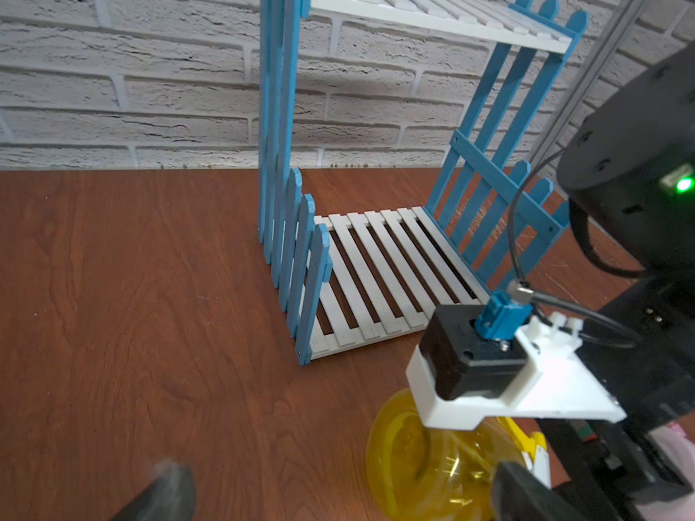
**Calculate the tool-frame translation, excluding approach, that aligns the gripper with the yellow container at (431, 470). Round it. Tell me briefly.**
You'd move 0.05 m right and 0.09 m down.

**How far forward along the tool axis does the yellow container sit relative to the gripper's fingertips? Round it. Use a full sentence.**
The approach depth from the fingertips to the yellow container is about 0.06 m.

